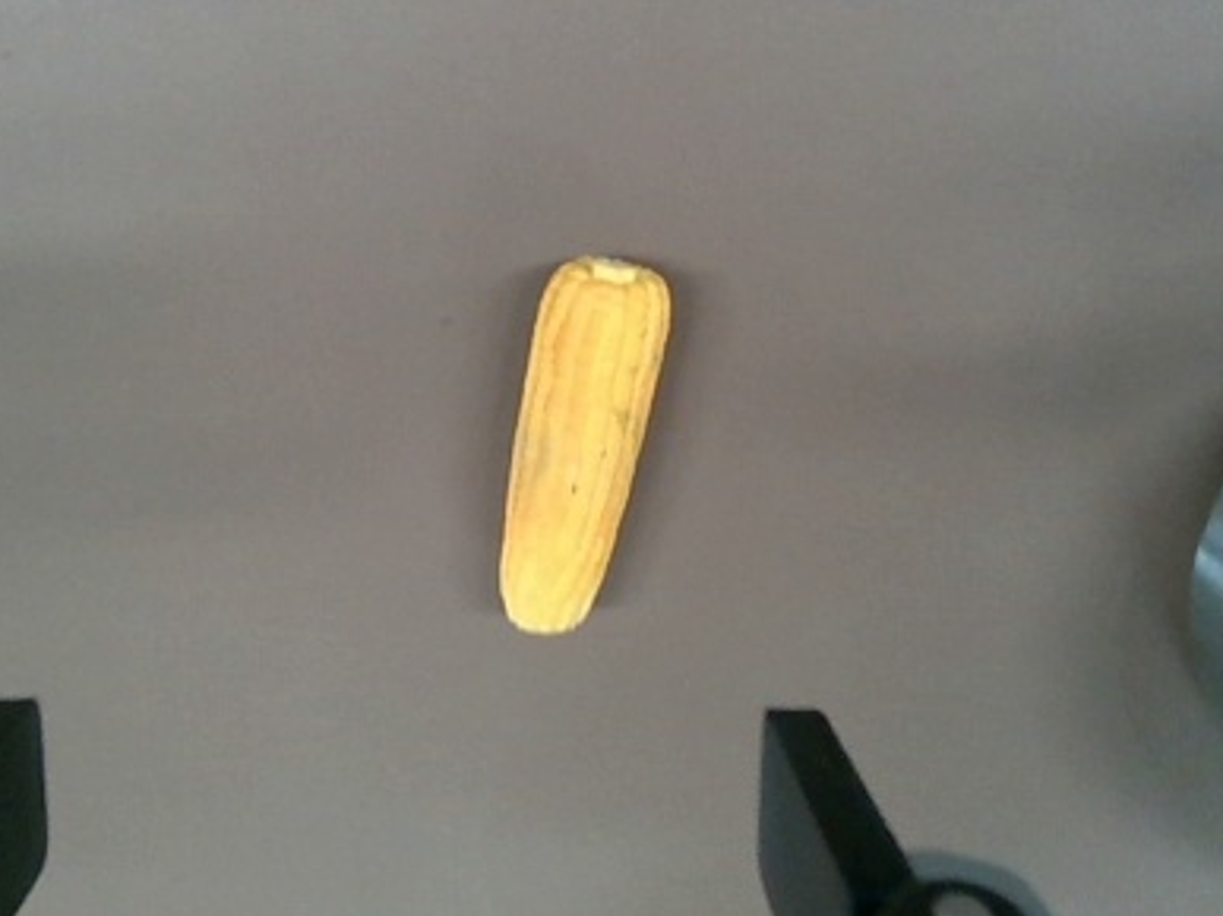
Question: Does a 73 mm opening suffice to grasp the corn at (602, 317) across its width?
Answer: Yep

